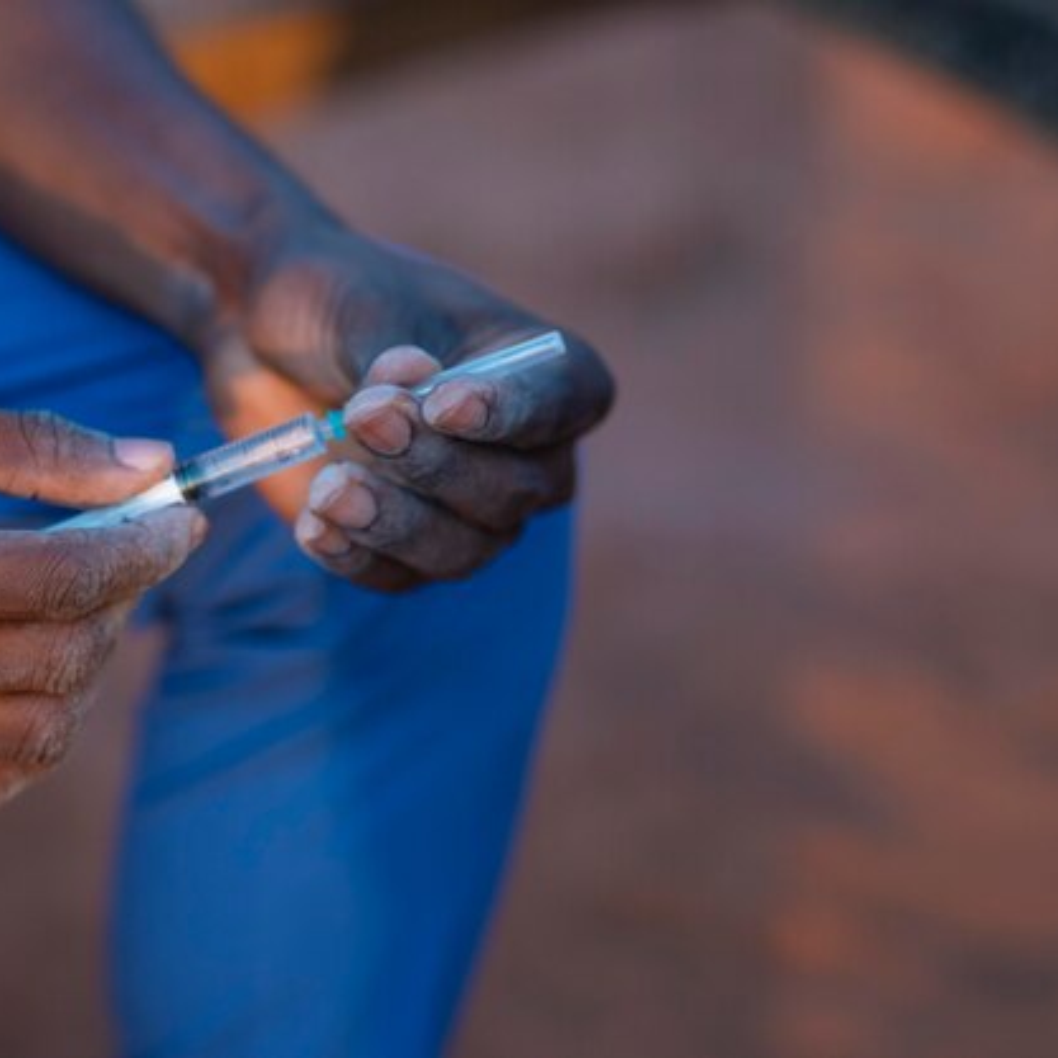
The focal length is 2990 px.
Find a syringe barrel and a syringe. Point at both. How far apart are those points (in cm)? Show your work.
Syringe barrel: pixel (254, 457), depth ≈ 64.7 cm
Syringe: pixel (293, 442), depth ≈ 64.6 cm
Difference in the image plane ≈ 0.9 cm
Depth difference = 64.7 - 64.6 = 0.1 cm
Distance = sqrt(difference in the image plane^2 + depth difference^2) = sqrt(0.9^2 + 0.1^2) = 0.9 cm
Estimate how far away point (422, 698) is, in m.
0.707
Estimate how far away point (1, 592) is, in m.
0.609
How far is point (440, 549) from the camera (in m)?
0.655
